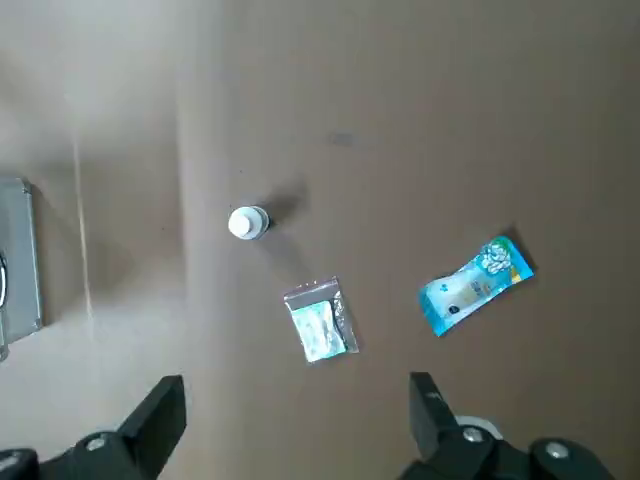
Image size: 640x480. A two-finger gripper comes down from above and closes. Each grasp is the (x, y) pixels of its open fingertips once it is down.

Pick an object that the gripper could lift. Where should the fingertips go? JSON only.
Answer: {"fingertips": [[242, 200], [255, 244]]}

